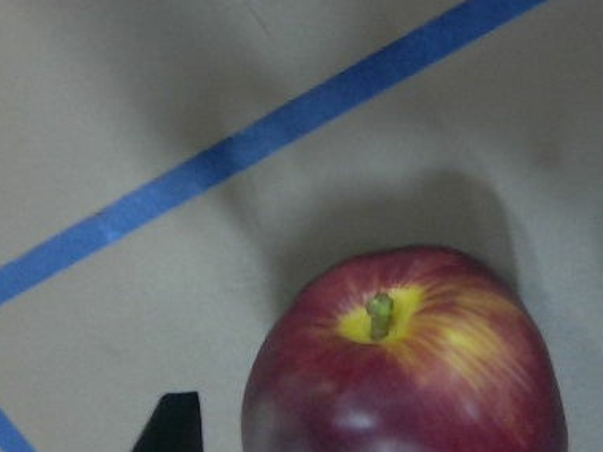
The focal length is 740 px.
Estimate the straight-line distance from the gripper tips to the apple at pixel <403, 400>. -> approx 1.7cm
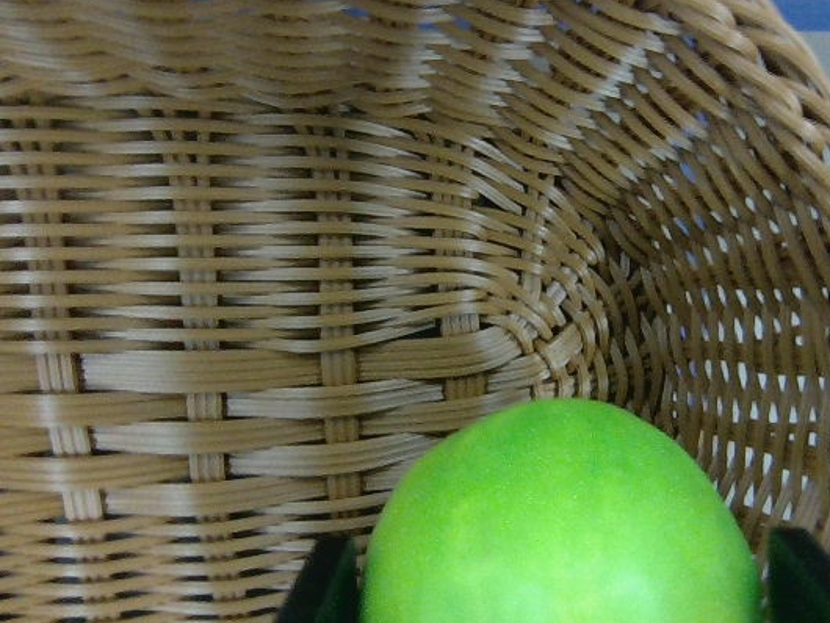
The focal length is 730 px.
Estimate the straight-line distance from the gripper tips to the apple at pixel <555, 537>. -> approx 2.8cm
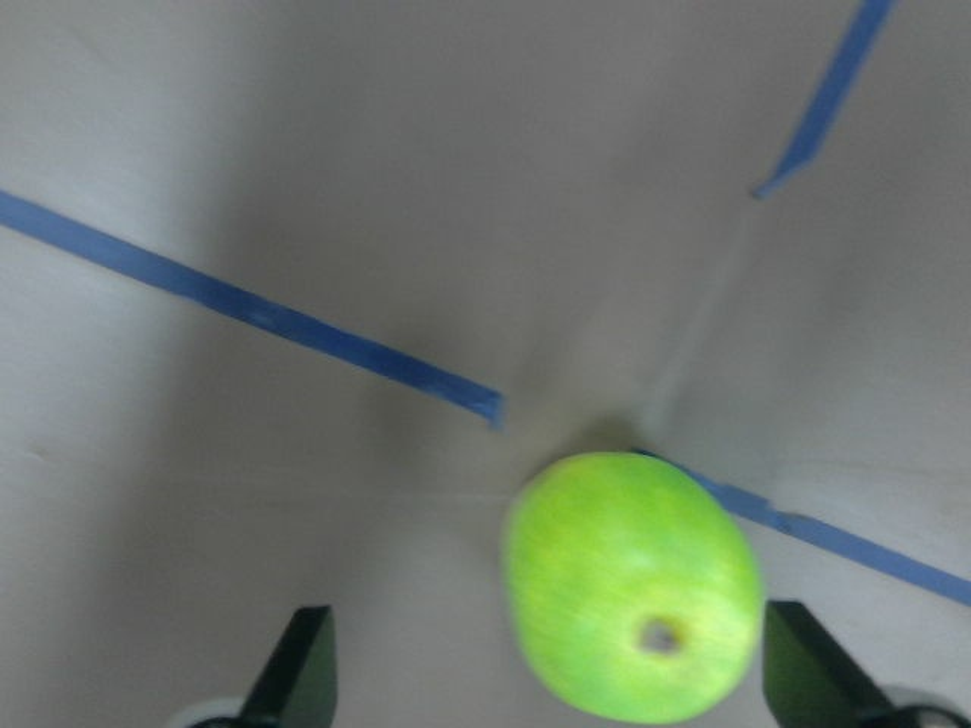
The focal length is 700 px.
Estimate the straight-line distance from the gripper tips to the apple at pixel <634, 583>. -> approx 4.2cm
